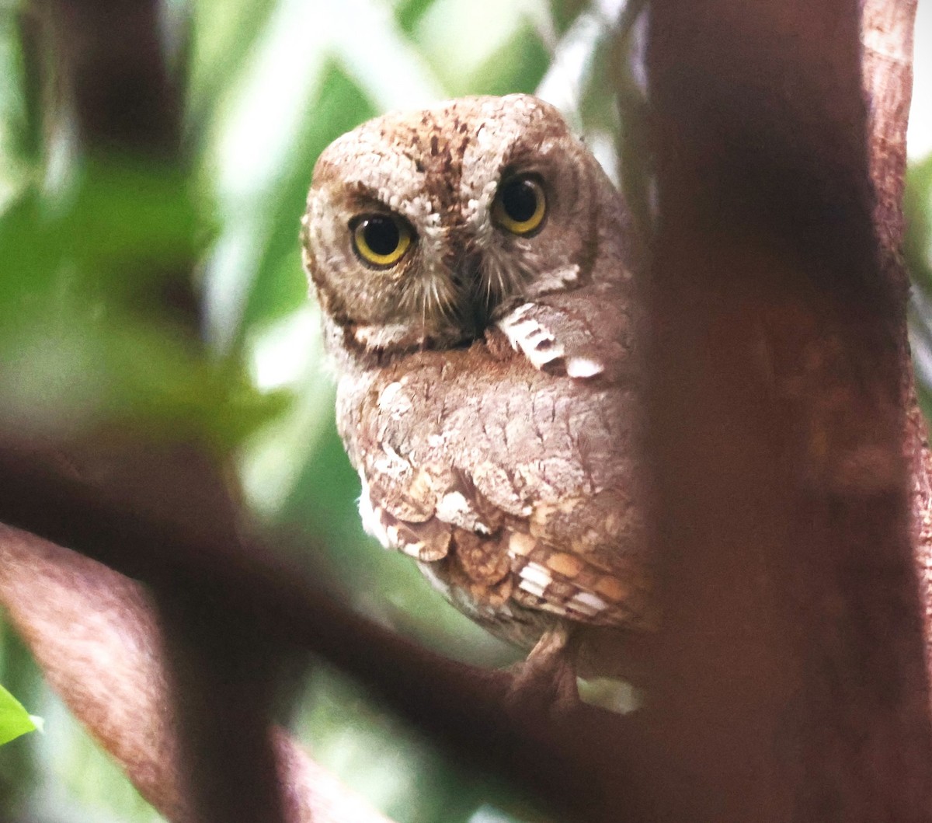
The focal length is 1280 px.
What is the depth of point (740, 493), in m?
0.161
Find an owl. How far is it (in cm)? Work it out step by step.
Position in the image: (488, 361)
Opposite edges: (428, 109), (572, 669)
Span in pixels = √((572 - 428)² + (669 - 109)²) = 578 px
True span ≈ 12.1 cm
Distance from the camera = focal length · true span / span in pixels = 1280 · 12.1 / 578 = 26.8 cm
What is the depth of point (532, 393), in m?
0.261
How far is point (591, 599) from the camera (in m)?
0.240
